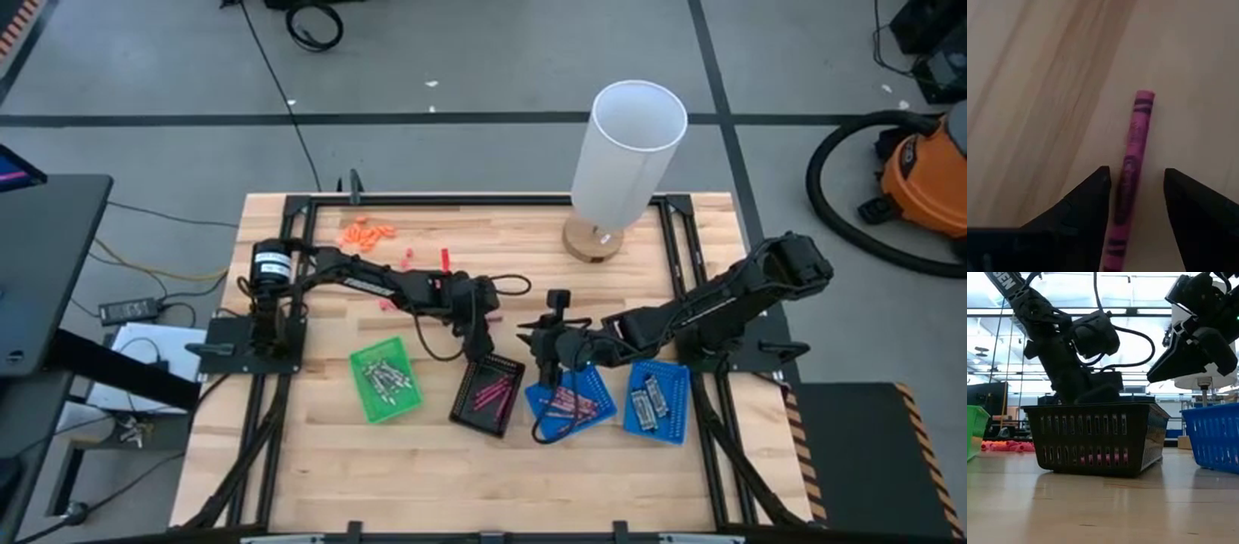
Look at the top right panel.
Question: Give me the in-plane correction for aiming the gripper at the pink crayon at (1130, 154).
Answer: 4 mm left / 13 mm up

